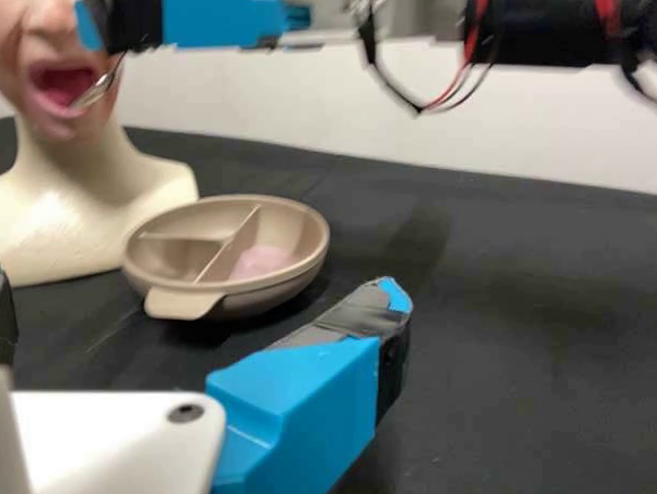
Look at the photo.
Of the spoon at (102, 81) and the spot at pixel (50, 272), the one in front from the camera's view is the spoon at (102, 81).
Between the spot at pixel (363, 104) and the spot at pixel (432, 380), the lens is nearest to the spot at pixel (432, 380).
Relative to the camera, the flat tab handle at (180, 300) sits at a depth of 33.2 cm.
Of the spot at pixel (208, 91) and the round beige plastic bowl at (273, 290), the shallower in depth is the round beige plastic bowl at (273, 290).
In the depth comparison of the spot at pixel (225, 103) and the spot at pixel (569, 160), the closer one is the spot at pixel (569, 160).
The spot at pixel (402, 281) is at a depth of 42.4 cm.
